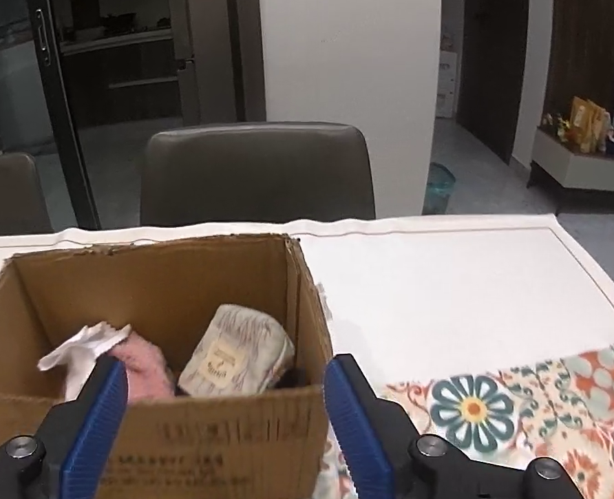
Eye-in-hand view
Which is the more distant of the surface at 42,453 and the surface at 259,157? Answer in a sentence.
The surface at 259,157, it's more distant.

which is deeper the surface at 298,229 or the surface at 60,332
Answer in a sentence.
The surface at 298,229, it's more distant.

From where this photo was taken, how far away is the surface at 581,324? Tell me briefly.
45.1 centimeters or so.

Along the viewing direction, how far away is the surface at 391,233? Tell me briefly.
60.4 centimeters, roughly.

